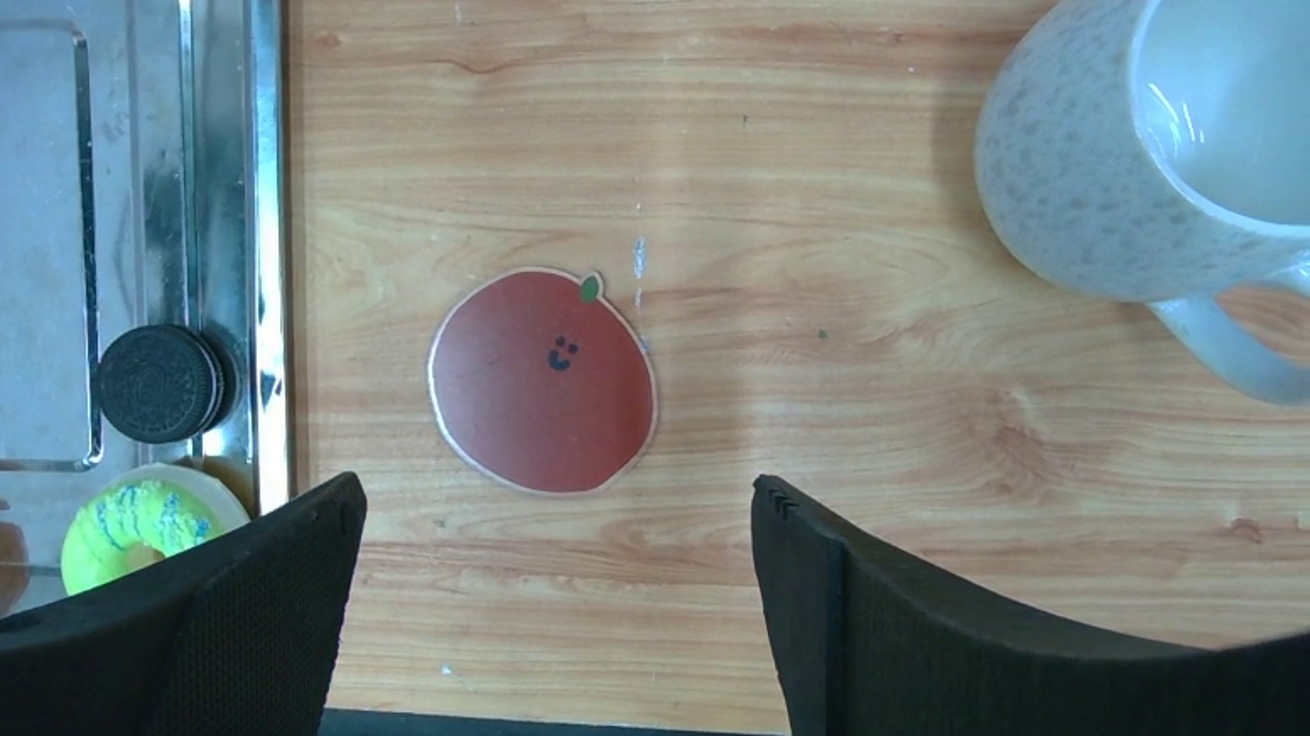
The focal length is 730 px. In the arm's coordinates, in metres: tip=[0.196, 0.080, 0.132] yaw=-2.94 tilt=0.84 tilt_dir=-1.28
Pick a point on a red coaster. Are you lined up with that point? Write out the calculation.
Red coaster: at (542, 382)
Going straight down, the gripper lands at: (605, 442)
Gap right in the image ~ -0.024 m
Gap up in the image ~ 0.022 m
Image right, in the arm's axes = (cos(yaw), sin(yaw)) = (cos(-2.94), sin(-2.94)) = (-0.980, -0.200)
Image up, in the arm's axes = (-sin(yaw), cos(yaw)) = (0.200, -0.980)
Move = gap right * image right + gap up * image up = -0.024 * (-0.980, -0.200) + 0.022 * (0.200, -0.980) = (0.028, -0.017) m
Target = tip + move = (0.196, 0.080) + (0.028, -0.017) = (0.224, 0.063) m
Length of the move = sqrt(0.028**2 + (-0.017)**2) = 0.033 m
Lined up (within 0.02 m)? 0.033 >= 0.02, so no
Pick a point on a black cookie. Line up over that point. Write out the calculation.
Black cookie: at (159, 382)
Going straight down, the gripper lands at: (605, 442)
Gap right in the image ~ -0.169 m
Gap up in the image ~ 0.023 m
Image right, in the arm's axes = (cos(yaw), sin(yaw)) = (cos(-2.94), sin(-2.94)) = (-0.980, -0.200)
Image up, in the arm's axes = (-sin(yaw), cos(yaw)) = (0.200, -0.980)
Move = gap right * image right + gap up * image up = -0.169 * (-0.980, -0.200) + 0.023 * (0.200, -0.980) = (0.170, 0.011) m
Target = tip + move = (0.196, 0.080) + (0.170, 0.011) = (0.366, 0.091) m
Length of the move = sqrt(0.170**2 + 0.011**2) = 0.170 m
Already lined up (within 0.02 m)? 0.170 >= 0.02, so no
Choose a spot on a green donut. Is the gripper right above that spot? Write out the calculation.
Green donut: at (140, 524)
Going straight down, the gripper lands at: (605, 442)
Gap right in the image ~ -0.164 m
Gap up in the image ~ -0.028 m
Image right, in the arm's axes = (cos(yaw), sin(yaw)) = (cos(-2.94), sin(-2.94)) = (-0.980, -0.200)
Image up, in the arm's axes = (-sin(yaw), cos(yaw)) = (0.200, -0.980)
Move = gap right * image right + gap up * image up = -0.164 * (-0.980, -0.200) + (-0.028) * (0.200, -0.980) = (0.155, 0.060) m
Target = tip + move = (0.196, 0.080) + (0.155, 0.060) = (0.351, 0.140) m
Length of the move = sqrt(0.155**2 + 0.060**2) = 0.166 m
Lined up (within 0.02 m)? 0.166 >= 0.02, so no
